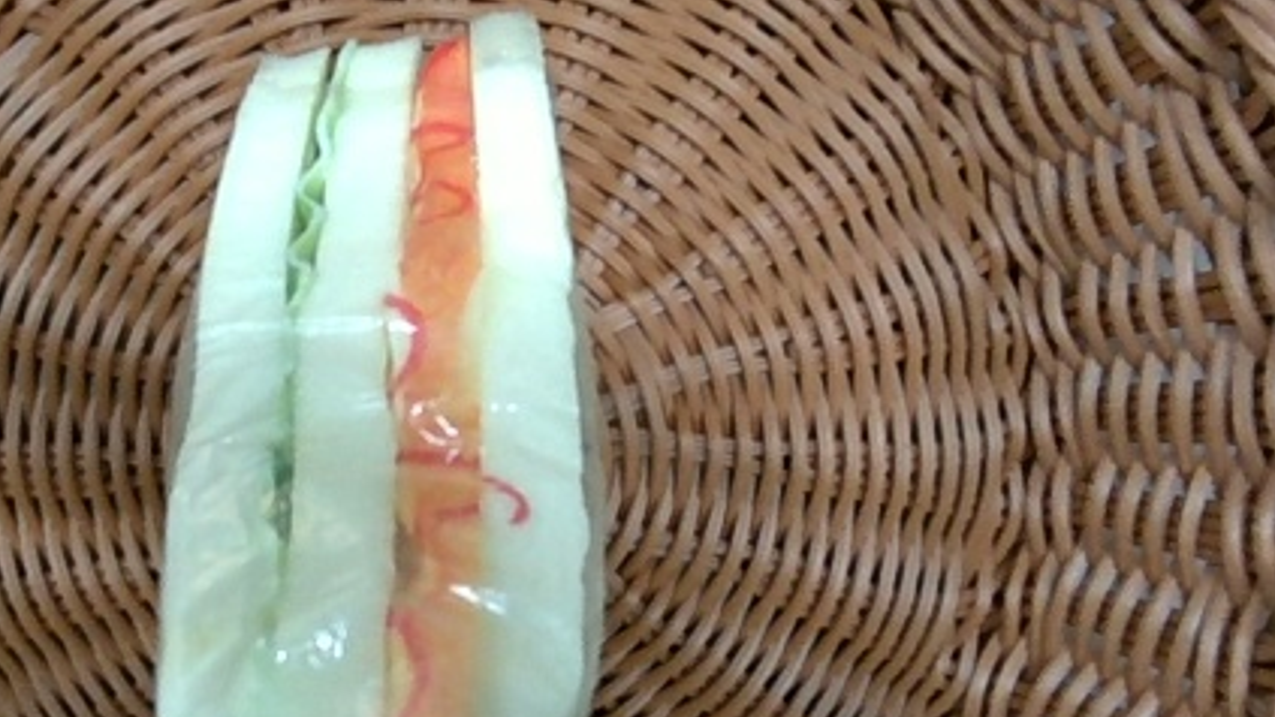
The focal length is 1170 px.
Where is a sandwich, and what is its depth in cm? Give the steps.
Location: (375, 588)
Edge pixels: (166, 545), (600, 566)
Apparent size = sqrt((600 - 166)^2 + (566 - 545)^2) = 435 px
True size ≈ 5.1 cm
Distance from the camera = focal length * true size / apparent size = 1170 * 5.1 / 435 = 13.7 cm
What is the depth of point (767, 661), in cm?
21.8
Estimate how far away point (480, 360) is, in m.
0.143
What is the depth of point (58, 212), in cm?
21.0
